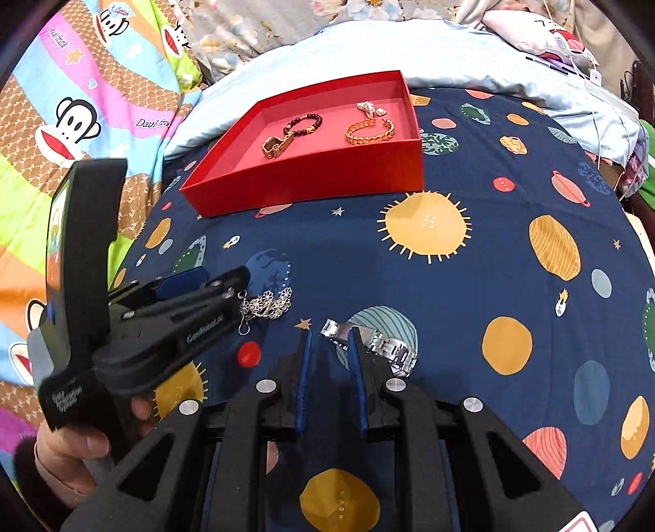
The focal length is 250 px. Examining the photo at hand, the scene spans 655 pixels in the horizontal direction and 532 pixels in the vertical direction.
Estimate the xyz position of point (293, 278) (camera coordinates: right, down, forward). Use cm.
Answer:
(-2.6, 0.2, 18.8)

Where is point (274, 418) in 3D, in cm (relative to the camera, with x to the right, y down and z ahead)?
(-1.6, 4.2, 6.5)

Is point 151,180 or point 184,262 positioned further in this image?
point 151,180

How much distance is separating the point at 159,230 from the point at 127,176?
271 millimetres

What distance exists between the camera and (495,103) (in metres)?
0.25

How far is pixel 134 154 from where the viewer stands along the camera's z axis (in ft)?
1.36

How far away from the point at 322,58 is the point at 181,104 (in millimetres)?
453

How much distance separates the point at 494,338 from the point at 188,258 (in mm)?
281

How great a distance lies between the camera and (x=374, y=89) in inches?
11.92

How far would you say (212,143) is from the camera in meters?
0.42

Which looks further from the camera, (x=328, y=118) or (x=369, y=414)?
(x=328, y=118)

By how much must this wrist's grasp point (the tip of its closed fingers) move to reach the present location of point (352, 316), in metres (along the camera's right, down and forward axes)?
(0.014, -0.011, 0.030)

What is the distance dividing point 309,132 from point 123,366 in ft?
1.09

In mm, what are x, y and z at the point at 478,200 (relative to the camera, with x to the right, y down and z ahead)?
(120, -60, 172)

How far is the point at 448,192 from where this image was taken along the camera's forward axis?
18.5 centimetres

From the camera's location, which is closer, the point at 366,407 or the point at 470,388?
the point at 366,407

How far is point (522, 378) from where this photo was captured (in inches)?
4.11

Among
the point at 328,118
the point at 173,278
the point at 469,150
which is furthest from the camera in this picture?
the point at 328,118

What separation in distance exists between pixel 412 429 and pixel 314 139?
0.32m

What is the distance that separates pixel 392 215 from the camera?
187mm

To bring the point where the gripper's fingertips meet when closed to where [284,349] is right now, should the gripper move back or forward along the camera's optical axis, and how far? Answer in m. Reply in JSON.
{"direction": "forward", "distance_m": 0.032}

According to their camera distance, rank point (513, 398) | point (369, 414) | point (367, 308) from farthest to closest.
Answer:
point (367, 308), point (513, 398), point (369, 414)

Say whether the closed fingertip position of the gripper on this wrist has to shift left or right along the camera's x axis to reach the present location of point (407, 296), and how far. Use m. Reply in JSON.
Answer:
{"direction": "right", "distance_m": 0.048}

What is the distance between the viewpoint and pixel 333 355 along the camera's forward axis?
0.490ft

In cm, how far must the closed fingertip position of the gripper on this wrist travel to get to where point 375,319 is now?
3.8

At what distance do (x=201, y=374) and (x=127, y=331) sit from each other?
102 millimetres

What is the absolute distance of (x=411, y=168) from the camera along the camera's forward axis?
0.17 meters
